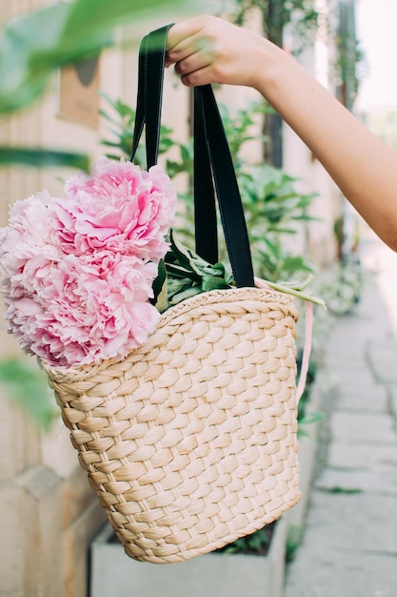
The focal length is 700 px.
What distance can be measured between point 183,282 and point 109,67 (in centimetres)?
194

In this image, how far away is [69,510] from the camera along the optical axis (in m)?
2.30

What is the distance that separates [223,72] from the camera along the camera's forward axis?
3.69ft

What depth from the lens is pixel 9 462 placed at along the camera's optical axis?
2021 millimetres

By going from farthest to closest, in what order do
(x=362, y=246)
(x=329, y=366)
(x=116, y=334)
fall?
(x=362, y=246) > (x=329, y=366) > (x=116, y=334)

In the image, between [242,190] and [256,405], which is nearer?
[256,405]

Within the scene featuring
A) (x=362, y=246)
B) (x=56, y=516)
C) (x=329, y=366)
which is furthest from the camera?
(x=362, y=246)

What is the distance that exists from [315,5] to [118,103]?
263 cm

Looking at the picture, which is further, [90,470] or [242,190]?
[242,190]

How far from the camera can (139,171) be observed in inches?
37.4

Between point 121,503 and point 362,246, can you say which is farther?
point 362,246

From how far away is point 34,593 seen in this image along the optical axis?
6.79 feet

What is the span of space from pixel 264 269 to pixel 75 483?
3.41 ft

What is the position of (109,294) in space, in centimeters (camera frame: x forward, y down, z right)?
(90, -1, -11)

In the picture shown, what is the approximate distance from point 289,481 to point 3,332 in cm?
109

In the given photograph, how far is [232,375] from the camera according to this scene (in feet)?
3.57

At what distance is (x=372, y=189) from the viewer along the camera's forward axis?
118 centimetres

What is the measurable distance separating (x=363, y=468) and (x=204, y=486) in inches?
126

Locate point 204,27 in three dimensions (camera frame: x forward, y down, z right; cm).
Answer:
(109, -42, 1)

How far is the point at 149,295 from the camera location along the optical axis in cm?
94

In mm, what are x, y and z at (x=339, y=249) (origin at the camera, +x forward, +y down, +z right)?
(14086, -988, 2840)

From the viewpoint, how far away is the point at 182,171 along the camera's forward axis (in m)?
2.26

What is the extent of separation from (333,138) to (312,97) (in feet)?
0.25
